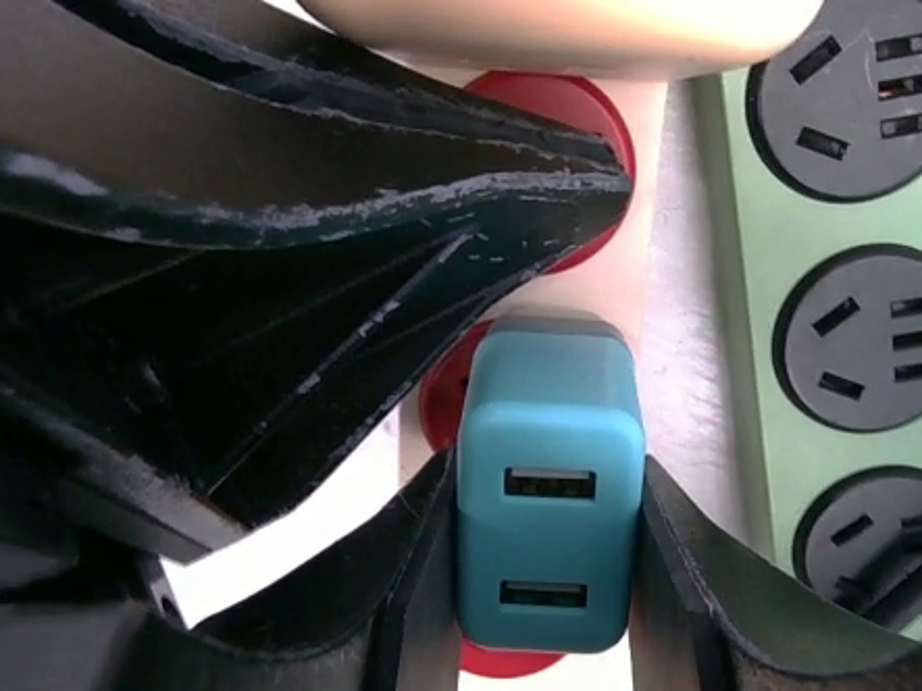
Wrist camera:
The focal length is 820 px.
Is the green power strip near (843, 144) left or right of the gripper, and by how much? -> Should be 5 cm right.
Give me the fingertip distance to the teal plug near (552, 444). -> Close to 4 cm.
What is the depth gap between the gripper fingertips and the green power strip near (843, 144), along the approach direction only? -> Close to 4 cm.
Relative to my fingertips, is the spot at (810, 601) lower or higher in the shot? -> The spot at (810, 601) is lower in the shot.
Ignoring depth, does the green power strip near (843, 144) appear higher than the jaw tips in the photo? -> Yes.
